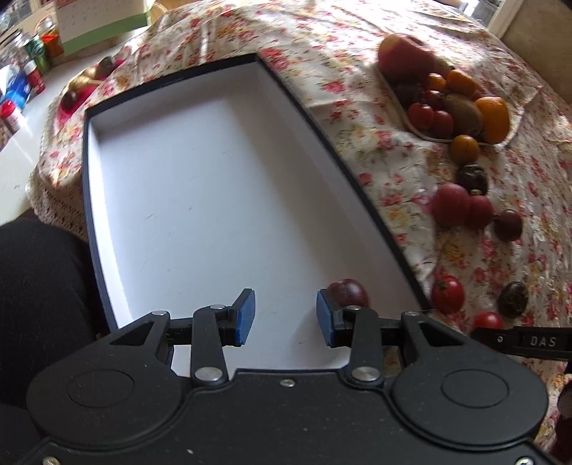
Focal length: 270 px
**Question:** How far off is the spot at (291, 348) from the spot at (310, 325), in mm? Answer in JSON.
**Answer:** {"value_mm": 23}

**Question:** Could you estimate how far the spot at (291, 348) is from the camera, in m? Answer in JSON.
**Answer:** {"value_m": 0.193}

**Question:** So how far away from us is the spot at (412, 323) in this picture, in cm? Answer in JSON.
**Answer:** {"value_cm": 8.3}

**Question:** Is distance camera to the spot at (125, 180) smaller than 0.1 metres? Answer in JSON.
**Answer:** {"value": false}

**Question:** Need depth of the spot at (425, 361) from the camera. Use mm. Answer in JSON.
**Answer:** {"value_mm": 60}

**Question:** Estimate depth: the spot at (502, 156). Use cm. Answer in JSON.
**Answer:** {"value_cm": 28.8}

